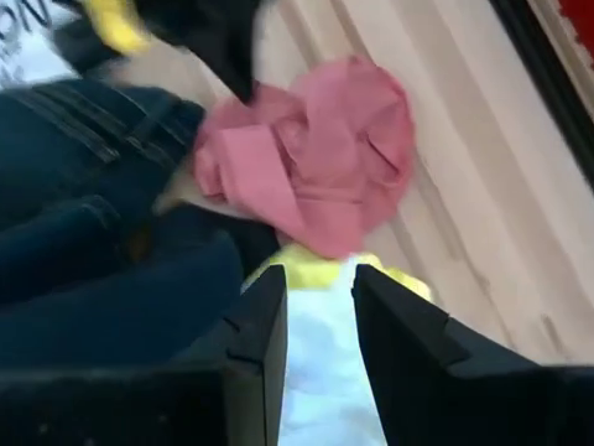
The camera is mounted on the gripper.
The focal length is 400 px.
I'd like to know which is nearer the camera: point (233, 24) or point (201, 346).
point (201, 346)
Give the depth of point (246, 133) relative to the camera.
0.364m
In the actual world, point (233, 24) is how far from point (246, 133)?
0.125m
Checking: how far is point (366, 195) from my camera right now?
0.376m
